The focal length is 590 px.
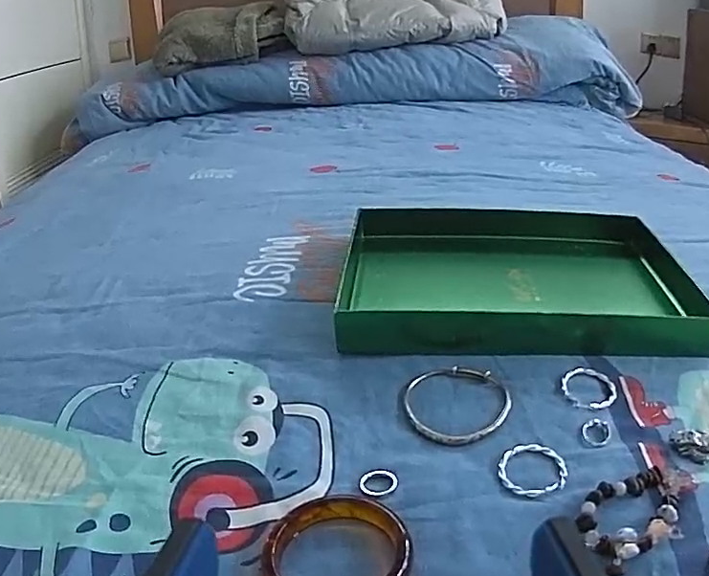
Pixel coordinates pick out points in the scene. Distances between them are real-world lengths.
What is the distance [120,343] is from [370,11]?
1293 millimetres

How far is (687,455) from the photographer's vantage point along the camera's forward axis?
1.044ft

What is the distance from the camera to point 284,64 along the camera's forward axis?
1492mm

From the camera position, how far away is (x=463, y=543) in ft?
0.915

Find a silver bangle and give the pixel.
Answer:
(458,405)

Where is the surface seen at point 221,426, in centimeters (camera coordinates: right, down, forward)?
(-8.9, 9.0, 37.4)

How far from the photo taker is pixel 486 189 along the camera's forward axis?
784 mm

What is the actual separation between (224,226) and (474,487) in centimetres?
48.2

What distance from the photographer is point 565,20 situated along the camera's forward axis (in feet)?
5.498

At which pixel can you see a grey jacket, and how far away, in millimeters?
(389,12), 1459 millimeters

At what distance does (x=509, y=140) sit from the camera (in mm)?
1089

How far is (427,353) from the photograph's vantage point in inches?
16.64

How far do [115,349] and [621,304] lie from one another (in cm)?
43.4

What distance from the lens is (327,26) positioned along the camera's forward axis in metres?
1.446

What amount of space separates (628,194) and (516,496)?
2.023ft

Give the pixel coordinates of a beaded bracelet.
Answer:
(638, 520)

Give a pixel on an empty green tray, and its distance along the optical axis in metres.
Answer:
[672, 290], 0.485 metres

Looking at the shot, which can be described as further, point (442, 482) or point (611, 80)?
point (611, 80)

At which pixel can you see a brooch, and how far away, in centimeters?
[700, 445], 31.7 centimeters

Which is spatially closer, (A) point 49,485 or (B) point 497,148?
(A) point 49,485

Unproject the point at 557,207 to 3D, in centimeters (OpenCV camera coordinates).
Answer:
(25.7, -10.8, 71.9)

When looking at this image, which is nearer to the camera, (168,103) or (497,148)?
(497,148)

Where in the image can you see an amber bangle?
[339, 560]
